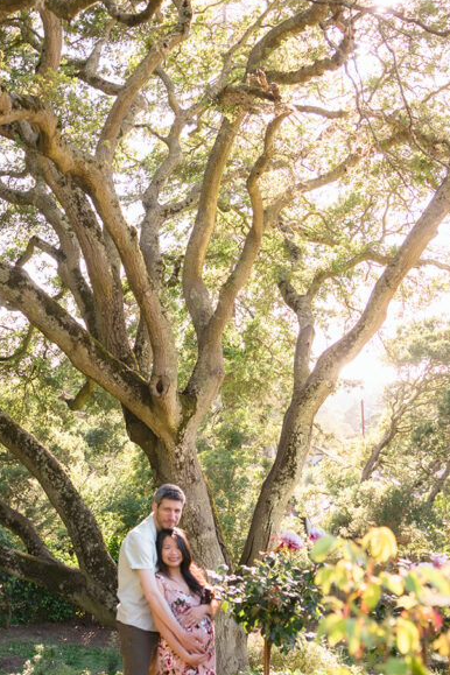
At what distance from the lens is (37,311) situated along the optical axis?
8042mm

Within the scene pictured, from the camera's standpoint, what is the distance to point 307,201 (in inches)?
386

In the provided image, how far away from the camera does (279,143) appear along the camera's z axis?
894 centimetres

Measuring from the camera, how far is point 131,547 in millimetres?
4347

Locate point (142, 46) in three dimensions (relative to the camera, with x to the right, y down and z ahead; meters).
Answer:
(-1.01, -3.60, 10.11)

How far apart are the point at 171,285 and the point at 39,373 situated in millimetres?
2152

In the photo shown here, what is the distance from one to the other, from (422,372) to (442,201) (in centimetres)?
1306

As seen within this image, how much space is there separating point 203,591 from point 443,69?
221 inches

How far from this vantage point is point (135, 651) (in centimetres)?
441

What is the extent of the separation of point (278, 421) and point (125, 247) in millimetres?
10750

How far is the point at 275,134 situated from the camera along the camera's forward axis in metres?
8.36

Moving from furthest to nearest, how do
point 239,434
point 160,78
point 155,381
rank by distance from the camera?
point 239,434, point 160,78, point 155,381

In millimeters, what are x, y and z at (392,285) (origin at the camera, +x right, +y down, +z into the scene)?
(1805, -573, 9134)

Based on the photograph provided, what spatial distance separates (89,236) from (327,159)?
2.74 m

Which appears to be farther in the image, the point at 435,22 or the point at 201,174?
the point at 201,174

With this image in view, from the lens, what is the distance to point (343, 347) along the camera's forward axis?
935cm

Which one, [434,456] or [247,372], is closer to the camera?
[247,372]

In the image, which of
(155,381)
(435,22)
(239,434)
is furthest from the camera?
(239,434)

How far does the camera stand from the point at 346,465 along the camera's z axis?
24.1m

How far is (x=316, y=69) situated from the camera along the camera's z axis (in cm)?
767

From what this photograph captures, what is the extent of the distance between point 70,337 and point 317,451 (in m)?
14.1

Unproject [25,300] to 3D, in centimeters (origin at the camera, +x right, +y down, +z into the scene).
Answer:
(-195, -37, 798)

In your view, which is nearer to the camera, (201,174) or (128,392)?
(128,392)
